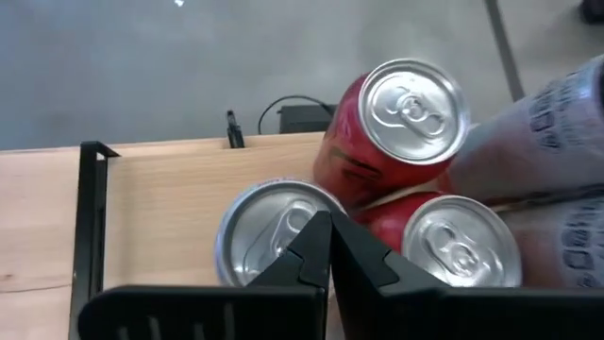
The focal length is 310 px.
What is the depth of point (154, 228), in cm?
23.3
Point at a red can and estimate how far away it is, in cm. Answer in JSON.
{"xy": [397, 131], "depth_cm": 14.0}
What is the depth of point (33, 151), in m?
0.372
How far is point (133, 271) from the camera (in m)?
0.224
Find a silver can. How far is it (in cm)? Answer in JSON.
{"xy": [276, 207], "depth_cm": 12.6}
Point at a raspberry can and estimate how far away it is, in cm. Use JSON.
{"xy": [447, 232], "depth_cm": 13.0}
